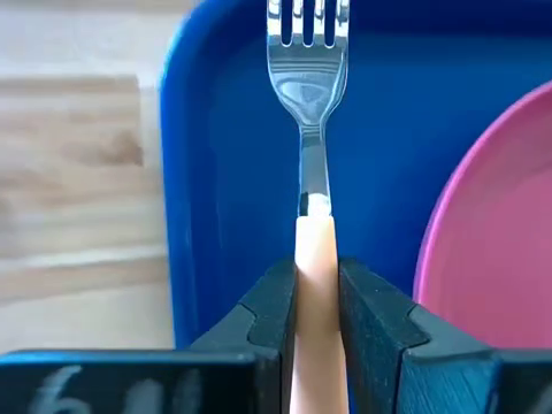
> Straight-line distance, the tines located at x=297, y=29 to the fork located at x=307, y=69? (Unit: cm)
1.2 centimetres.
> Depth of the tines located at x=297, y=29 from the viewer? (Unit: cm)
11.0 centimetres.
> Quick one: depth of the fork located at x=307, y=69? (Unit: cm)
11.0 centimetres.
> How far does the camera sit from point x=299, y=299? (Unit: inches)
3.7 inches.
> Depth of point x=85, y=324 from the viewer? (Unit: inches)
6.8 inches.
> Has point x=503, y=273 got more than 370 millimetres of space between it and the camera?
No.
